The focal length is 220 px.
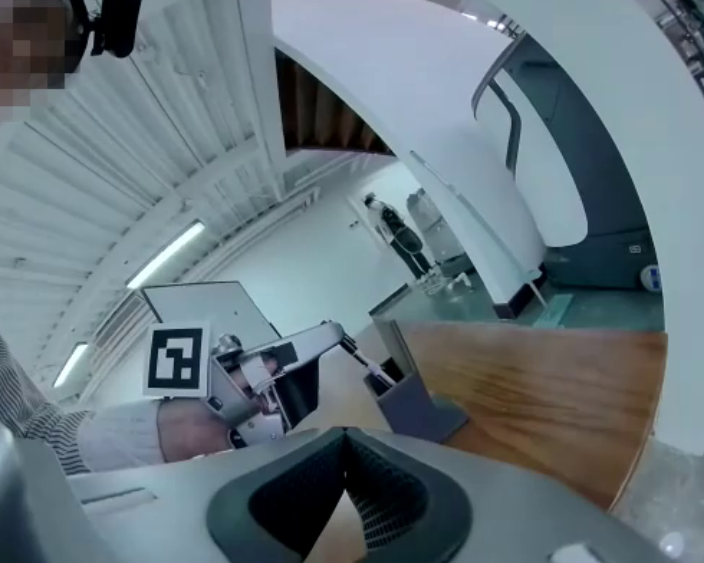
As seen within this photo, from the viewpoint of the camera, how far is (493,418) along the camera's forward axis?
19.0cm

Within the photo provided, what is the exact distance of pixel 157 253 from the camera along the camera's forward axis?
194.7 centimetres

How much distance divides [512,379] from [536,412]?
2.61 inches

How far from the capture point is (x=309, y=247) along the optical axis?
143.35 inches

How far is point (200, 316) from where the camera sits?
1.33 metres

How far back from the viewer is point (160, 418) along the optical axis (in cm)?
11.9

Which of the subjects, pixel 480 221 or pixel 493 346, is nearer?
pixel 493 346

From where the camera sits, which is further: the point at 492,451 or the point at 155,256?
the point at 155,256

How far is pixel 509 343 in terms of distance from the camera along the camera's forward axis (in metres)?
0.29

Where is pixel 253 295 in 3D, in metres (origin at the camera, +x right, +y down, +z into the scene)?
(-1.604, 0.193, 3.356)

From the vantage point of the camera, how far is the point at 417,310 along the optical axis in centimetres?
238.0

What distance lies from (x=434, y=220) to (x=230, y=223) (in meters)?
2.90

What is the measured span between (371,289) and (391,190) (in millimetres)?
1972

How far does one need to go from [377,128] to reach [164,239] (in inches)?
110.35

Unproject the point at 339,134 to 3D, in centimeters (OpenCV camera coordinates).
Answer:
(-13.7, -179.6, 245.2)

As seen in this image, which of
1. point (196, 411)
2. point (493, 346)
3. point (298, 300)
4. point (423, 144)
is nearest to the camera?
point (196, 411)

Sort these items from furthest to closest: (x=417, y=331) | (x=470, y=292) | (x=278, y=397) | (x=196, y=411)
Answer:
(x=470, y=292), (x=417, y=331), (x=278, y=397), (x=196, y=411)

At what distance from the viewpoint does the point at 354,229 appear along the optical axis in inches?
151.47

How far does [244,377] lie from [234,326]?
5.670 feet

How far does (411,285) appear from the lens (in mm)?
3860

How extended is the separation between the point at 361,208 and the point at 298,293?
1891 mm

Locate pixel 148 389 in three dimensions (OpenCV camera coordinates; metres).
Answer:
(-0.167, 0.082, 0.122)

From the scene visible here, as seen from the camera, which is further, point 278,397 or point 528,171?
point 528,171
